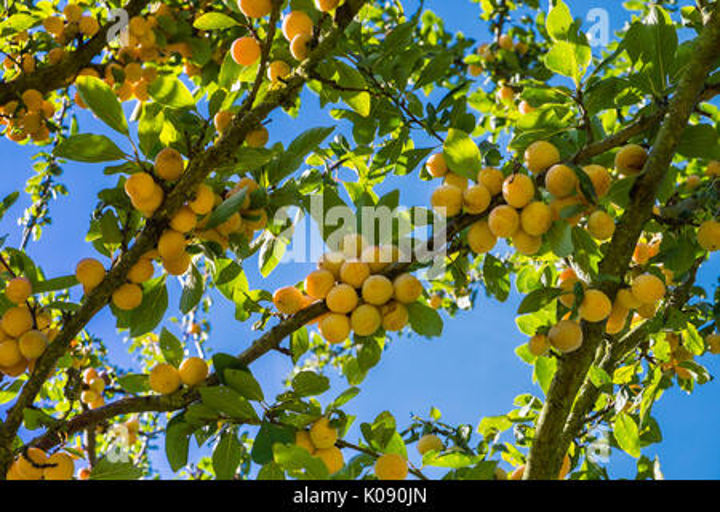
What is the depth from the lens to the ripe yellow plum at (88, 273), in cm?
155.5
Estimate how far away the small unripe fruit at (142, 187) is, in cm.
151.4
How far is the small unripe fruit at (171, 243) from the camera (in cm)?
153.6
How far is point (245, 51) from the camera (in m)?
1.632
